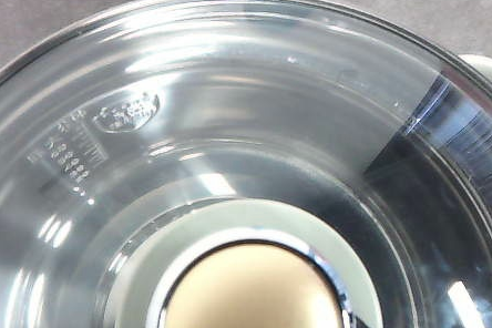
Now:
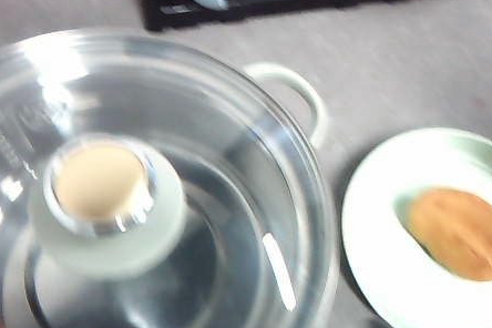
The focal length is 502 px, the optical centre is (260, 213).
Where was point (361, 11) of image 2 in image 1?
out of view
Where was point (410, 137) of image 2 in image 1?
out of view
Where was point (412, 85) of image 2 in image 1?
out of view
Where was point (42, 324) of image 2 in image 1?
out of view
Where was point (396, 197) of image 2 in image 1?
out of view
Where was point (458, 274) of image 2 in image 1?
out of view
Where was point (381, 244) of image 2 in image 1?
out of view
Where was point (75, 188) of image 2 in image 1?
out of view
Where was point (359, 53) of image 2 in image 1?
out of view
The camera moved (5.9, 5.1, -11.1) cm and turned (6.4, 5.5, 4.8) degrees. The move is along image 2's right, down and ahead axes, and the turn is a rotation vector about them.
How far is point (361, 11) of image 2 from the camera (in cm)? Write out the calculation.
Match in image 1: out of view, so can't triangulate
Estimated depth ~ 52.5 cm
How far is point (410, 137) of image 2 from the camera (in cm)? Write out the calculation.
Match in image 1: out of view, so can't triangulate
Estimated depth ~ 45.1 cm
